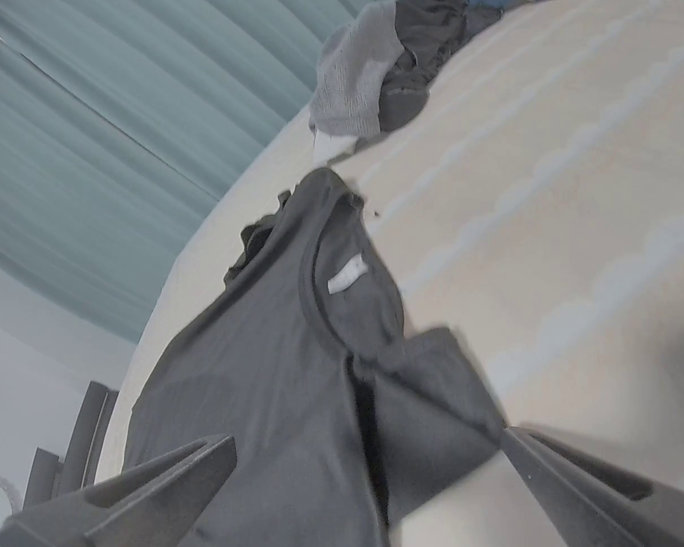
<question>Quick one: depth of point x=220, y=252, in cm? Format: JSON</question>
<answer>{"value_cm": 60.3}</answer>
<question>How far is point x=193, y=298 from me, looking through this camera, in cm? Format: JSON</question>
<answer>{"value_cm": 56.3}</answer>
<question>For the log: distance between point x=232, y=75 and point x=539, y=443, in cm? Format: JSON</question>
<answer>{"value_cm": 164.9}</answer>
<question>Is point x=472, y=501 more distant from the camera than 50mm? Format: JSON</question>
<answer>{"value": true}</answer>
